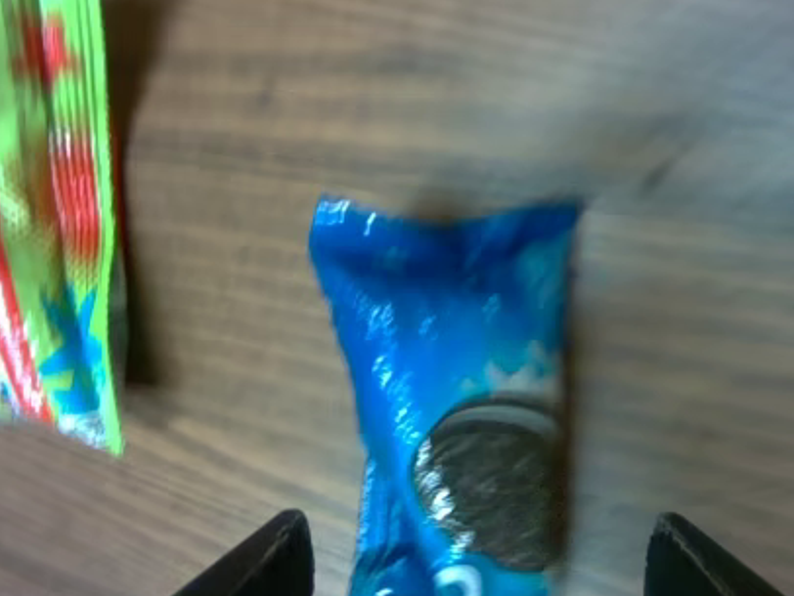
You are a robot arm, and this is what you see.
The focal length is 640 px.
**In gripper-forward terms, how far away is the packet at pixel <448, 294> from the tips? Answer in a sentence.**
To be level with the packet at pixel <448, 294>, the gripper must still advance 5.5 cm.

